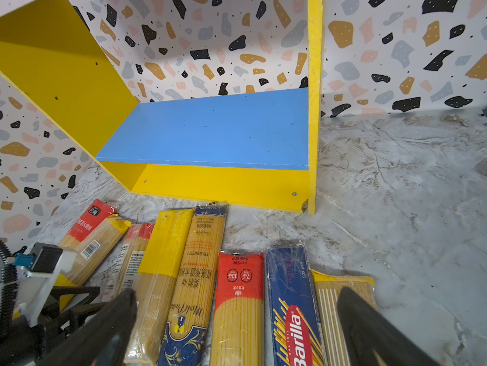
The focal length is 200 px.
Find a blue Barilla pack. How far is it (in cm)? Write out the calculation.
Location: (297, 341)
Edges: (270, 308), (316, 303)
Span in the image = sqrt((316 - 270)**2 + (308 - 303)**2) = 46 px
True span ~ 6.8 cm
Distance from the camera = focal length * true span / span in the image = 200 * 6.8 / 46 = 29.6 cm
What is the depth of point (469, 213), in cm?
34.3
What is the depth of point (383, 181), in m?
0.416
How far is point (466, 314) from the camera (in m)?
0.277
